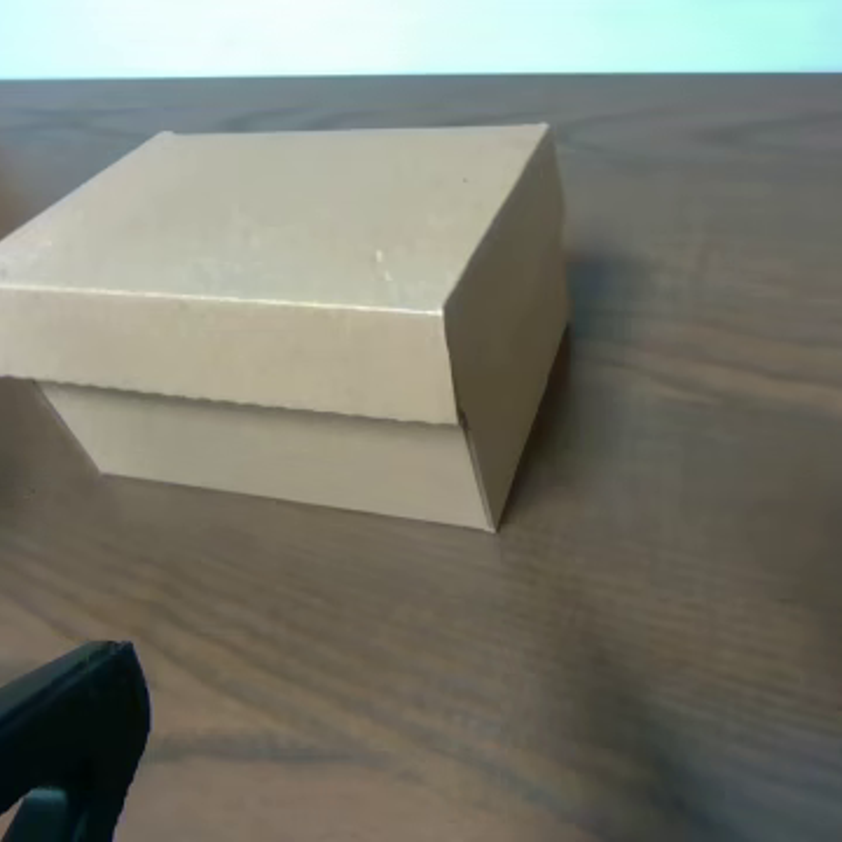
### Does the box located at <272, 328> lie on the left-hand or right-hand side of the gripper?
left

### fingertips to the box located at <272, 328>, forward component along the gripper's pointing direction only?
15.2 centimeters

